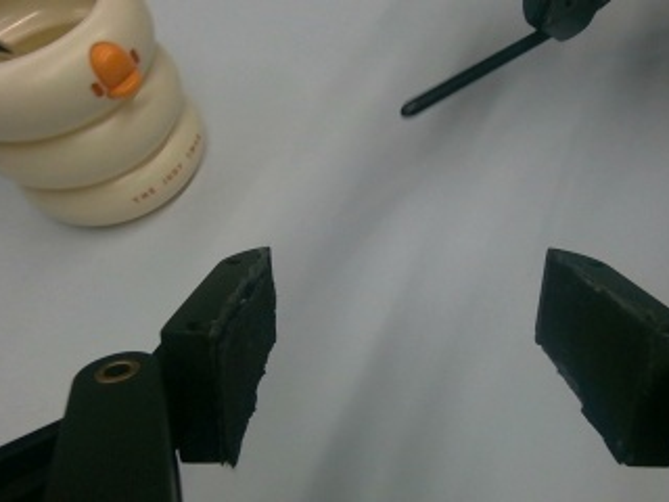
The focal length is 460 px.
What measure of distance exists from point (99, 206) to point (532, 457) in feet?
0.777

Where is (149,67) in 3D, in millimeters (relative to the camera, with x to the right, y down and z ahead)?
(-86, -85, 217)

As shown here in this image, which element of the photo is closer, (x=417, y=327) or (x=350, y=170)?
(x=417, y=327)

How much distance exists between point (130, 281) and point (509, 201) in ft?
0.675

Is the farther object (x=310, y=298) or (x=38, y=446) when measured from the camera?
(x=310, y=298)

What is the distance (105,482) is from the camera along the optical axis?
5.1 centimetres

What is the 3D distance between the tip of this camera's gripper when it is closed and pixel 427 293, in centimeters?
11.3

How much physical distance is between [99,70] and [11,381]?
0.150 m

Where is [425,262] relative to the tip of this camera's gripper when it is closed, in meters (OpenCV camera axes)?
(0.029, -0.002, 0.118)

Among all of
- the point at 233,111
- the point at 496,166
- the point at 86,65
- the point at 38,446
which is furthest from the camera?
the point at 233,111

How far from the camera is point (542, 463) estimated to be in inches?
7.03

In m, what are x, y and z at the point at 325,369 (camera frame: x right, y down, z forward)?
(-0.004, 0.054, 0.209)

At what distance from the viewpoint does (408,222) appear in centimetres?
24.3

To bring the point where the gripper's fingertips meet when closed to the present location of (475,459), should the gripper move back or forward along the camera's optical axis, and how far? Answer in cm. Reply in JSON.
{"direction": "forward", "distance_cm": 7.0}

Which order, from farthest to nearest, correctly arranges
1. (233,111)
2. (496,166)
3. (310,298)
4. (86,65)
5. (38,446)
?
(233,111)
(496,166)
(310,298)
(86,65)
(38,446)

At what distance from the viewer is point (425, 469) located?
0.183 metres

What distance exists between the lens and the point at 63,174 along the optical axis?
0.221 metres

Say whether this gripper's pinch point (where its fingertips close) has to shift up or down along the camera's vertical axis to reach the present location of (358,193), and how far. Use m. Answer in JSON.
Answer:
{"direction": "up", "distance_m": 0.040}

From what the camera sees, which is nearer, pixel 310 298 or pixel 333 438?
pixel 333 438

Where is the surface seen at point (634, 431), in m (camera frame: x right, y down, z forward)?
(0.048, 0.029, 0.069)

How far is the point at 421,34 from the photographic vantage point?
1.047ft

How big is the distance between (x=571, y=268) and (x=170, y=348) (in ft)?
0.244

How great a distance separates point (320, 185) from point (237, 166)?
5.3cm

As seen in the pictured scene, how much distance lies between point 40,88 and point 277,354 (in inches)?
5.68

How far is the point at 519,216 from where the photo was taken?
237 millimetres

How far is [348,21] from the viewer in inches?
13.16

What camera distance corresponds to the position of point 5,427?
0.213 m
